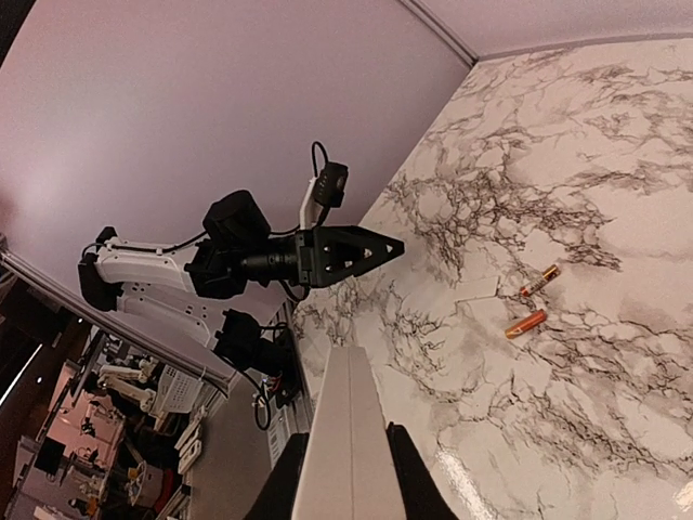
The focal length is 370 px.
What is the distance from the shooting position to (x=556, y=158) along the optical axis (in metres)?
0.386

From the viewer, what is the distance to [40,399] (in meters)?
3.330

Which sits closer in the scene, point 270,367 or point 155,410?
point 270,367

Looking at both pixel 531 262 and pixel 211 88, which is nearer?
pixel 531 262

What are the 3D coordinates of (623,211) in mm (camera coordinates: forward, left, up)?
(276, -266, 42)

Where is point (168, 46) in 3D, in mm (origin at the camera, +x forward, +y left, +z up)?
(637, 353, 439)

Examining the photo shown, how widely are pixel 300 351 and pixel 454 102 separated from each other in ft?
1.920

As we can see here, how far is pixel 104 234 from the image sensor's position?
1.762ft

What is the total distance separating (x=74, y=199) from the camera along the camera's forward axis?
0.688 m

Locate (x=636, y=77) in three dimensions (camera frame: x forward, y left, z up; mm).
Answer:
(313, -359, 217)

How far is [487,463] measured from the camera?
0.884 feet

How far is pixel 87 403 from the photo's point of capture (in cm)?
305.3

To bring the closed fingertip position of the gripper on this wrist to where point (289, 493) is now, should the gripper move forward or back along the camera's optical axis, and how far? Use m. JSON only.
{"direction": "back", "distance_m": 0.027}

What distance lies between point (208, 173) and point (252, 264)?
371 mm

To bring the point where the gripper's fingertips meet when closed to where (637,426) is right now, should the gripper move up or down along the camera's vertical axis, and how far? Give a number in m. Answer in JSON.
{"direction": "down", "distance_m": 0.066}

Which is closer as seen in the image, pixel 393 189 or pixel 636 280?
pixel 636 280

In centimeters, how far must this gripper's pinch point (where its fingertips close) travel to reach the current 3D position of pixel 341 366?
4.9

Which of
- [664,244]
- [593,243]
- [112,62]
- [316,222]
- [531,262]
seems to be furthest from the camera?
[112,62]

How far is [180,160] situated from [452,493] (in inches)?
29.44

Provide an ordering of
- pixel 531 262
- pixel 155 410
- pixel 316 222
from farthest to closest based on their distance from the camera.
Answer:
pixel 155 410 > pixel 316 222 > pixel 531 262

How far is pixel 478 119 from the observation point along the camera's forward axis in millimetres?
585

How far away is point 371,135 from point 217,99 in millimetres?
346

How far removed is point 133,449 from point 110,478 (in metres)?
0.474

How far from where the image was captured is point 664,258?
22.2 cm

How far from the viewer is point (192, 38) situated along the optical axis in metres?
0.644

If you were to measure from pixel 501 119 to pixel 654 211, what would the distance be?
0.333m

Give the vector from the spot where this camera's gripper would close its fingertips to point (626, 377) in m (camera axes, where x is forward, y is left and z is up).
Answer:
(0.115, -0.211, -0.038)
